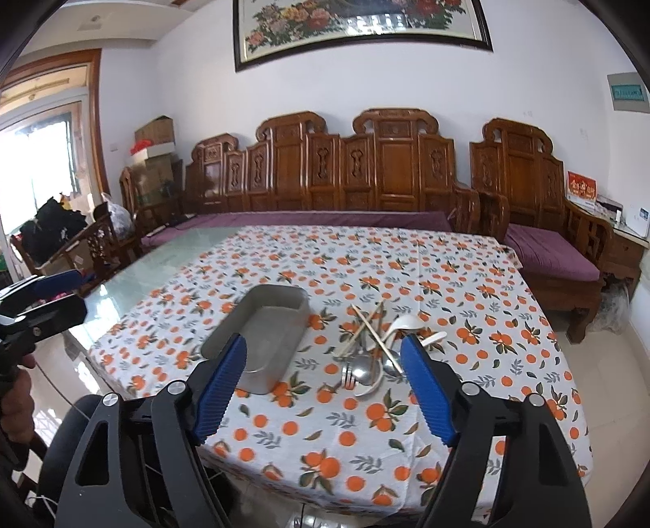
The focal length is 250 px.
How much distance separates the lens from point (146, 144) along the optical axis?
61.04 inches

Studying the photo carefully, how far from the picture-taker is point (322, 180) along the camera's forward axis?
4.964ft

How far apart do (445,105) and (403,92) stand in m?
0.272

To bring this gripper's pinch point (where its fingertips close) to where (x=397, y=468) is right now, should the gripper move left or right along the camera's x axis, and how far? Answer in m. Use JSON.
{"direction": "right", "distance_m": 0.083}

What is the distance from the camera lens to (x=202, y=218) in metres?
1.746

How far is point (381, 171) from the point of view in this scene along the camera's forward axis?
1.382 meters

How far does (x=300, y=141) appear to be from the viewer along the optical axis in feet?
4.867

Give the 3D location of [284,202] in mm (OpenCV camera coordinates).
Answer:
(-262, -484, 1634)

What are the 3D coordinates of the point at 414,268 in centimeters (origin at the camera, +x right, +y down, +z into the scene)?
(22.9, -1.5, 59.9)

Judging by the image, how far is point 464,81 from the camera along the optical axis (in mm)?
991

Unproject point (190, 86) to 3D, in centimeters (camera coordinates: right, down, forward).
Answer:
(-119.0, -167.6, 151.9)

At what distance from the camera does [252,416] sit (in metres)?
0.290

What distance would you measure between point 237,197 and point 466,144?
1628 millimetres

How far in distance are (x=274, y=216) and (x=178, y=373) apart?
1.282 meters

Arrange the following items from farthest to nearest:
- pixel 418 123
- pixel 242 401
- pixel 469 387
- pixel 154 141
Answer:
1. pixel 154 141
2. pixel 418 123
3. pixel 242 401
4. pixel 469 387

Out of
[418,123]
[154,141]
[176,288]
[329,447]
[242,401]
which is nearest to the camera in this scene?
[329,447]

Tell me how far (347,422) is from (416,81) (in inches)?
66.00

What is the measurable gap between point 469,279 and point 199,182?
6.883ft

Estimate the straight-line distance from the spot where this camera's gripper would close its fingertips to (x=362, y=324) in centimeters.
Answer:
31.2

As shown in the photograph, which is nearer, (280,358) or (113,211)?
(280,358)

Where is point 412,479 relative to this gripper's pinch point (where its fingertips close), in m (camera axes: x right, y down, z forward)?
(0.098, 0.192, 0.065)

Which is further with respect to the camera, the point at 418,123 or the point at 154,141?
the point at 154,141

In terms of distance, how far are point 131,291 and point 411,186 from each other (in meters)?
1.455

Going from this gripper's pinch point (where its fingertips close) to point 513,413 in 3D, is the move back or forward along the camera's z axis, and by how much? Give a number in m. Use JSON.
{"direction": "back", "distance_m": 0.073}

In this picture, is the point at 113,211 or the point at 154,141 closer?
the point at 113,211

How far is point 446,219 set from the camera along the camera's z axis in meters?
1.227

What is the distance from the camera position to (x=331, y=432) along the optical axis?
0.872 ft
